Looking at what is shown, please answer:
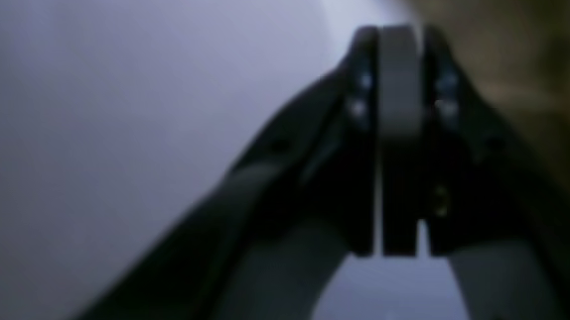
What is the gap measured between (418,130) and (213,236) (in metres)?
0.040

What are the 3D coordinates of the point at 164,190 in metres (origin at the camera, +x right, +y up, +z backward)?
(-0.044, -0.011, -0.221)

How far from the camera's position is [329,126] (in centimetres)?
8.9

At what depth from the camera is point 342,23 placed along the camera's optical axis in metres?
0.168

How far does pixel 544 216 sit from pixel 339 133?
1.40 inches

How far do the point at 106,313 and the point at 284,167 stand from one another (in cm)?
2.9

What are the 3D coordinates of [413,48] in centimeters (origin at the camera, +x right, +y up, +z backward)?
(2.5, 2.2, -10.1)

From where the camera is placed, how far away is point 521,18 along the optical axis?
0.144 meters

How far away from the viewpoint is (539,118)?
0.478 ft

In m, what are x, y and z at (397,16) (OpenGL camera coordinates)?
(0.035, 0.045, -0.162)

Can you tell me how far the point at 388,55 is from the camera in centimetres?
10.0

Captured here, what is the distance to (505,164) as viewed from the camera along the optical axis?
0.075 metres

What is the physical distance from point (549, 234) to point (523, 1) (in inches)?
4.06

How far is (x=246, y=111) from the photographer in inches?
7.58

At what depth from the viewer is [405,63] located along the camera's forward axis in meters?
0.098

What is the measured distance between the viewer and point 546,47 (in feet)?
0.466
